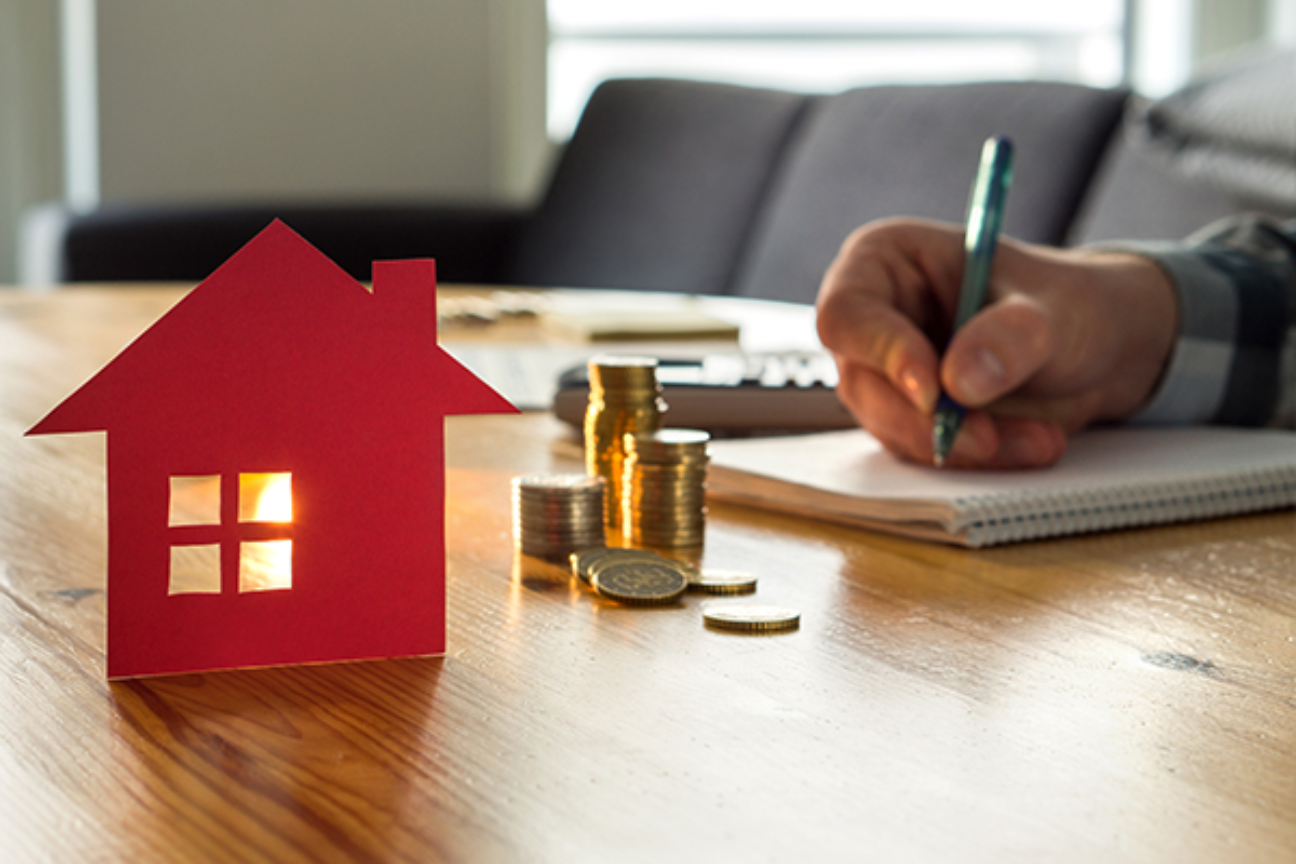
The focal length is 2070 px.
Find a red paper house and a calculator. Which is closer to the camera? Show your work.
Red paper house: at (279, 465), depth ~ 54.9 cm
Calculator: at (733, 394), depth ~ 82.6 cm
Depths: 54.9 < 82.6
Closer to the camera: red paper house
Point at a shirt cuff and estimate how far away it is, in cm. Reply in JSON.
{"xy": [1195, 342], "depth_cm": 85.5}
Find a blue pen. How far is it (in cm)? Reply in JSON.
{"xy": [975, 271], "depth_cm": 77.3}
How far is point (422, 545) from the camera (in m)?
0.554
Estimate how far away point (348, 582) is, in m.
0.551
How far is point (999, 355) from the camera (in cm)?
73.5
